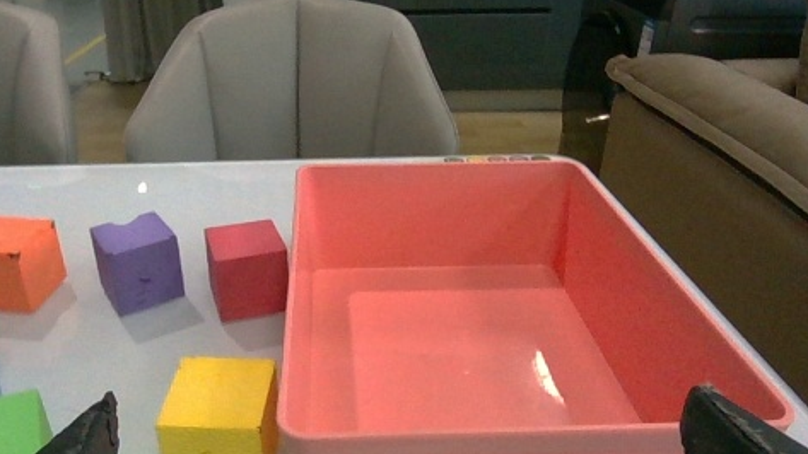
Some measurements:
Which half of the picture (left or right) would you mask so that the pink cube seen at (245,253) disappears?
Left.
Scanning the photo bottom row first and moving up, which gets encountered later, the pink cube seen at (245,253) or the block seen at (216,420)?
The pink cube.
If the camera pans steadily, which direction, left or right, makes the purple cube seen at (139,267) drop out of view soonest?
Right.
